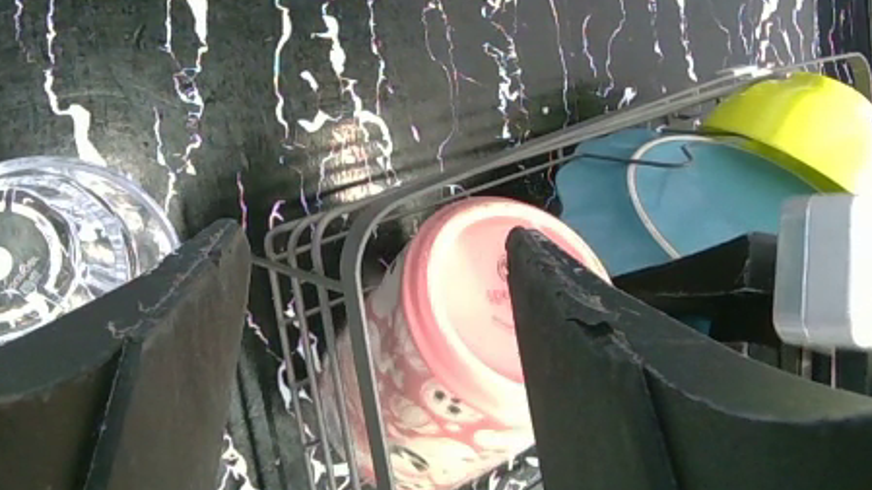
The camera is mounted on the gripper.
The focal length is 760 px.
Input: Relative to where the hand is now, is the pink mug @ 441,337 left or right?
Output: Right!
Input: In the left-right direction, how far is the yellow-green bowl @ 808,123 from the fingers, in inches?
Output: Maybe 10.0 in right.
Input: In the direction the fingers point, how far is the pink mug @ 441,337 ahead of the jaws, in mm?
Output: The pink mug @ 441,337 is 40 mm ahead.
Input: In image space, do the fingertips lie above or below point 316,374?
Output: In the image, the fingertips are above point 316,374.
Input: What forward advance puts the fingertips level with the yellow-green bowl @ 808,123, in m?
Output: Something like 0.223 m.
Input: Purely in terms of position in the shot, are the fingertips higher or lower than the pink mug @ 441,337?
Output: The fingertips are higher in the shot.
